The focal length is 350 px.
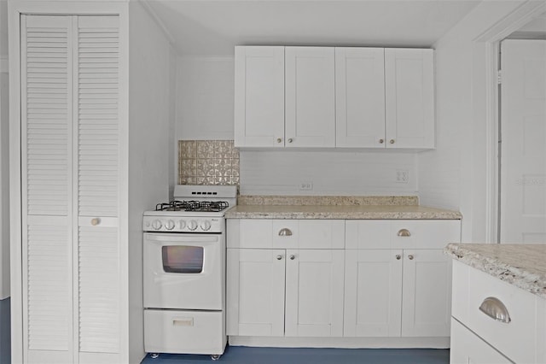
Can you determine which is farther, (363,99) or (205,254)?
(363,99)

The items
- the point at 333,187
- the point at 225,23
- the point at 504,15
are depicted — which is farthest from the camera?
the point at 333,187

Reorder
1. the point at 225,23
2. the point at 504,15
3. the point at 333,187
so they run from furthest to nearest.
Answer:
1. the point at 333,187
2. the point at 225,23
3. the point at 504,15

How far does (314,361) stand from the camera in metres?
2.40

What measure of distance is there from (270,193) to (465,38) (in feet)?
6.41

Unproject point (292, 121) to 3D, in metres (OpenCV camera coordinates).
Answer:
(0.16, -0.49, 2.86)

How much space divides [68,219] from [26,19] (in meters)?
1.27

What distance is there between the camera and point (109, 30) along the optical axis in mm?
2172

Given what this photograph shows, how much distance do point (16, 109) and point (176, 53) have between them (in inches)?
57.2

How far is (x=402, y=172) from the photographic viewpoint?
326cm

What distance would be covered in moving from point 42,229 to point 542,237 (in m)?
3.22

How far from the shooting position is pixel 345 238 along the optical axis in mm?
2486

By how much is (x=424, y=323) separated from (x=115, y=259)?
2.16 meters

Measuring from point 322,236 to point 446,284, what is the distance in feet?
3.15

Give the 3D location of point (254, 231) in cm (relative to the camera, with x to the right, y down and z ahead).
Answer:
(-13, 35, 249)

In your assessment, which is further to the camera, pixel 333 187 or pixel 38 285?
pixel 333 187

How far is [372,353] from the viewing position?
2518mm

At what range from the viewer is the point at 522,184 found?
7.63ft

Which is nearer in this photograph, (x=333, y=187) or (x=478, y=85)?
(x=478, y=85)

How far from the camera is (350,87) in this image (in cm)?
287

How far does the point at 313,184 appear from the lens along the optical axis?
10.7ft

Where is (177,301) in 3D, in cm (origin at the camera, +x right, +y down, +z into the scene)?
(-65, 81, 239)

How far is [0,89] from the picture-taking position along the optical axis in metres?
3.39
